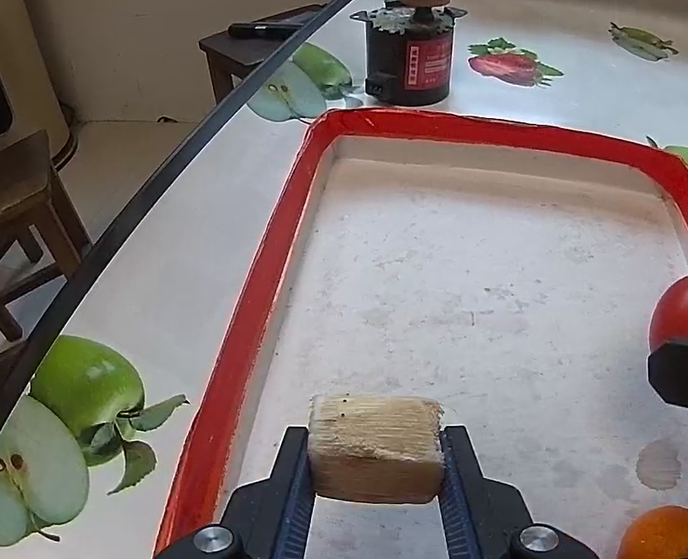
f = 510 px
The spot at pixel 640,265 lies at roughly 22.0 centimeters from the camera.
Straight-line distance, the spot at pixel 296,460 to the spot at pixel 459,3: 51.2 centimeters.
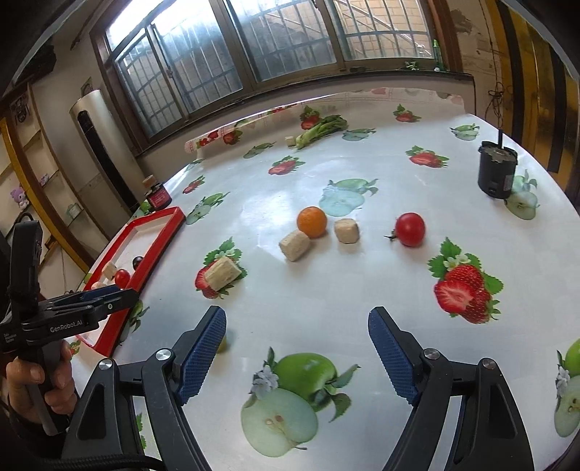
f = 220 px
The spot at pixel 409,380 lies at roughly 6.4 centimeters from the camera.
Straight-line distance, the spot at pixel 111,239 to the spot at pixel 277,95: 198.6 centimeters.
